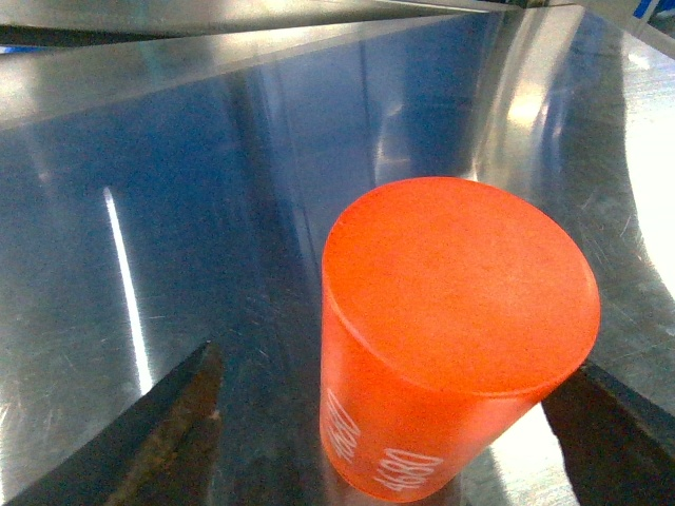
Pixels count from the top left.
Depth ordering question: the point at 526,400 in front of the point at 68,372 relative to the camera?
Answer:
Yes
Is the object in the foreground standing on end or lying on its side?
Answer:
The object is standing on end.
Say the depth of the orange capacitor seen at 454,338. [mm]
Answer:
65 millimeters
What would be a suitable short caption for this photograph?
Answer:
Orange cylinder on a shiny metallic surface
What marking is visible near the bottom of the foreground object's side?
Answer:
The number 4680 is printed there in pale characters.
